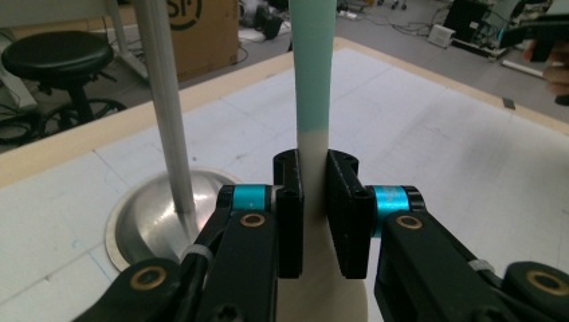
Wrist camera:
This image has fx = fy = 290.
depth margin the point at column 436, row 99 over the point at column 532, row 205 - 20.2 cm
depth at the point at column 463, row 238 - 32.2 cm
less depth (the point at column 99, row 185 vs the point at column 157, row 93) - the point at column 157, row 93
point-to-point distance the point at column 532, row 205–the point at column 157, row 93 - 45.6 cm
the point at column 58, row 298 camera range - 23.1 cm
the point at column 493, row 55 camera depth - 276.6 cm
